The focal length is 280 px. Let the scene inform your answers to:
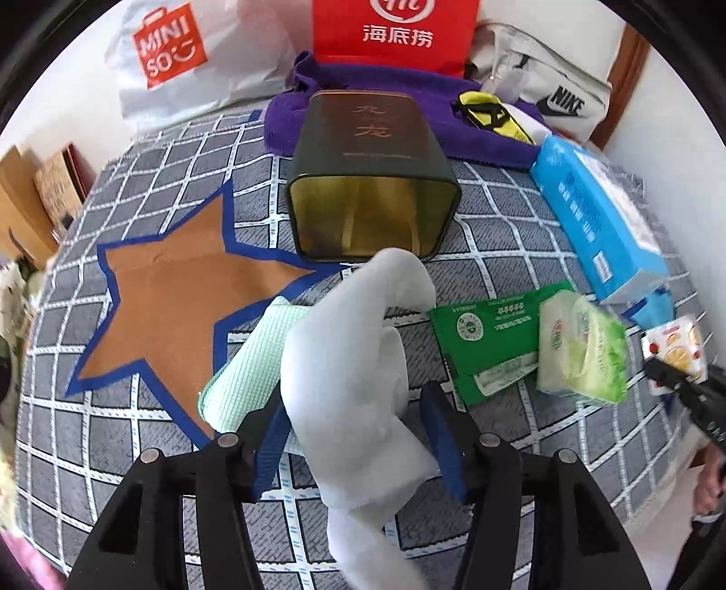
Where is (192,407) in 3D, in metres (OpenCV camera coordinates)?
(-0.082, 0.046, 0.115)

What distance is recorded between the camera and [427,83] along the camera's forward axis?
0.291m

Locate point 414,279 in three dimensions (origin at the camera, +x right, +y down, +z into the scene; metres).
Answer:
(0.023, -0.015, 0.114)

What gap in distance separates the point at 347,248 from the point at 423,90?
1.093ft

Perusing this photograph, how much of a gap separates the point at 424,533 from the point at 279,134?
27.7 cm

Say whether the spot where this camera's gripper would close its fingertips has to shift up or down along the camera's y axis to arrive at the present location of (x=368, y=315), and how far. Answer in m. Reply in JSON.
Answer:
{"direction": "up", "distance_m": 0.035}

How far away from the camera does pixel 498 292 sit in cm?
15.8

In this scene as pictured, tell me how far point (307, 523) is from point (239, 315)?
0.109 m

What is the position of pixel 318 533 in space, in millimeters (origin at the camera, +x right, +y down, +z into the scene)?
(-18, 97, 96)

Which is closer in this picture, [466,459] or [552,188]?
[466,459]

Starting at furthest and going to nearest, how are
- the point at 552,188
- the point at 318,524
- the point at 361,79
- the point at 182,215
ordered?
1. the point at 361,79
2. the point at 552,188
3. the point at 182,215
4. the point at 318,524

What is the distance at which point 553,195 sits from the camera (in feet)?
0.648

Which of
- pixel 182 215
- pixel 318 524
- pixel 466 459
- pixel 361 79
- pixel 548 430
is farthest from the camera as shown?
pixel 361 79

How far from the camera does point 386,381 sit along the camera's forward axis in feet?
0.327

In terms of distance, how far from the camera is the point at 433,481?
0.109 metres

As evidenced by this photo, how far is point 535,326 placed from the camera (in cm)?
14.4

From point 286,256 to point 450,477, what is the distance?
0.457ft

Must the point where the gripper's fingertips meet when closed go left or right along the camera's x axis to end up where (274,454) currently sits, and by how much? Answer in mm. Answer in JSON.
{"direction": "left", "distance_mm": 28}

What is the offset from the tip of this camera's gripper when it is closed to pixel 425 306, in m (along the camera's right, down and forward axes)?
(0.033, -0.039, 0.004)

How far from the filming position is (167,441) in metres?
0.106

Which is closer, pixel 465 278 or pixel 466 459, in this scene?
pixel 466 459

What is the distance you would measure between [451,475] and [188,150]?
0.331 metres

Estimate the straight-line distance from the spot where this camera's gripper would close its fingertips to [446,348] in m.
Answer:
0.049

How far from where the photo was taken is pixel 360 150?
0.113 meters

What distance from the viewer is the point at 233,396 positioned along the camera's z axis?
0.107 metres

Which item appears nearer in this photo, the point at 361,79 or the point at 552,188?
the point at 552,188

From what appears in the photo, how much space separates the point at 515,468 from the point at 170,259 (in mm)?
206
